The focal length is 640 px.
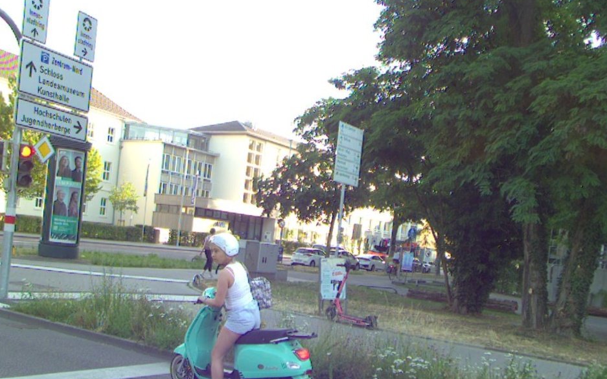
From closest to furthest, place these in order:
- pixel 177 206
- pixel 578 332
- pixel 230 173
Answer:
pixel 578 332
pixel 177 206
pixel 230 173

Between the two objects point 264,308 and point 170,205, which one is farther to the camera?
point 170,205

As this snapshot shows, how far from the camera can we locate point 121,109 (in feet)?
256

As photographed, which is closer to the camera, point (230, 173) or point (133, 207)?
point (133, 207)

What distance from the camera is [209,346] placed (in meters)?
6.57

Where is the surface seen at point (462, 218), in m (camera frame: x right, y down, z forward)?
(4.90, 0.91, 20.61)

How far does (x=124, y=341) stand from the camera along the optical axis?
29.6 feet

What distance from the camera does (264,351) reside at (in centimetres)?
596

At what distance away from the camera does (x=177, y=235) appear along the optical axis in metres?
58.1

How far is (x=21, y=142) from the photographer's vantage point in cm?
4652

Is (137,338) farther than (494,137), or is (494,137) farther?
(494,137)

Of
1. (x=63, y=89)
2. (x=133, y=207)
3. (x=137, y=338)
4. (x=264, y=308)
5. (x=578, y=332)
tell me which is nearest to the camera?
(x=264, y=308)

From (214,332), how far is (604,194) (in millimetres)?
11085

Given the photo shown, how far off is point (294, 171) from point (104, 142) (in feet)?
143

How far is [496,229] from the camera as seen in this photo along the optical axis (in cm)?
2038

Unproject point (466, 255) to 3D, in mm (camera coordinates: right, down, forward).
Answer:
(5092, 2058, 20708)

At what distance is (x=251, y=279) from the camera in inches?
257

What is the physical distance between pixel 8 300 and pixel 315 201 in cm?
3318

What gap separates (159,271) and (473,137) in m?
12.7

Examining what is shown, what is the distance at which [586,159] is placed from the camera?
13831mm

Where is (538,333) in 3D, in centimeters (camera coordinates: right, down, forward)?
(569, 342, 1604)

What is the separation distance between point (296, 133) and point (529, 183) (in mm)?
27523

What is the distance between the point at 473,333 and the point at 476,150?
4.82 m
